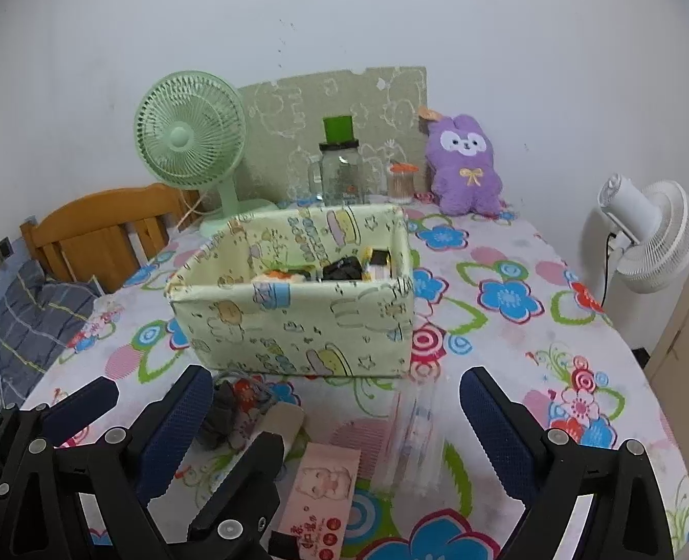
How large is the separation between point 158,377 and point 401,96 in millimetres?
641

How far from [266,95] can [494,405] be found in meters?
0.70

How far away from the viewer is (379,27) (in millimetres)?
486

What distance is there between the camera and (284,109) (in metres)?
0.60

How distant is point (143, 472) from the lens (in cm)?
5.5

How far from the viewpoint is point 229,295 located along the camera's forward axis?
8.49 inches

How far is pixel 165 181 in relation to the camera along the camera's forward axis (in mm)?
486

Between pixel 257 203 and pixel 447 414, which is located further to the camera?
pixel 257 203

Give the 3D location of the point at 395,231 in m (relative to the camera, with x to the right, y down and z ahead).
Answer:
(0.048, -0.046, 0.295)

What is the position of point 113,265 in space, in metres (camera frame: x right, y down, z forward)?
(-0.745, -0.049, 0.821)

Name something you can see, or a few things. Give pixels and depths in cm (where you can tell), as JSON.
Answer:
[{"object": "white floor fan", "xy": [645, 233]}, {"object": "clear plastic sleeve", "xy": [415, 437]}, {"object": "toothpick holder", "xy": [401, 182], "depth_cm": 58.1}, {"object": "purple plush rabbit", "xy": [464, 166], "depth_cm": 51.1}, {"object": "pink packet", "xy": [323, 499], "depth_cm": 16.2}]

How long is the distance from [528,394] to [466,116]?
556 mm

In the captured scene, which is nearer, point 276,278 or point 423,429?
point 423,429

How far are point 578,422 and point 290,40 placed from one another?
756mm

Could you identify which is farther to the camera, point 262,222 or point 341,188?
point 341,188

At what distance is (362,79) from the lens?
552mm

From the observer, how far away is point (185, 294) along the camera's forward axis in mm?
219

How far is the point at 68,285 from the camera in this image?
75.9 cm
